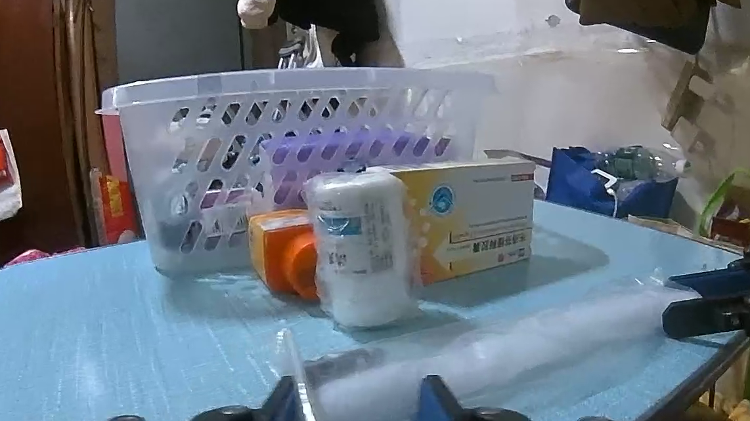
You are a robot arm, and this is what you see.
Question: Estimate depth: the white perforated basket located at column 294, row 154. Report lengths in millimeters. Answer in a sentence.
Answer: Relative to the camera, the white perforated basket located at column 294, row 154 sits at a depth of 313 millimeters.

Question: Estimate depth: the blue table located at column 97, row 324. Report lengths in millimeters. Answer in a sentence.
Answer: Relative to the camera, the blue table located at column 97, row 324 sits at a depth of 249 millimeters.

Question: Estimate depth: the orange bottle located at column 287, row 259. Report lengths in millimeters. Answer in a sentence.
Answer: Relative to the camera, the orange bottle located at column 287, row 259 sits at a depth of 270 millimeters.

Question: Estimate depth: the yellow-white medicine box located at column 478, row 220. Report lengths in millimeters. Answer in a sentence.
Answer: Relative to the camera, the yellow-white medicine box located at column 478, row 220 sits at a depth of 302 millimeters.

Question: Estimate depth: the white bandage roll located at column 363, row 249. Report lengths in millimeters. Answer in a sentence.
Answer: Relative to the camera, the white bandage roll located at column 363, row 249 sits at a depth of 222 millimeters.

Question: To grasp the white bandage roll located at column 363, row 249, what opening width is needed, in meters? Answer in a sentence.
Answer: A grasp on the white bandage roll located at column 363, row 249 requires a jaw opening of about 0.046 meters.

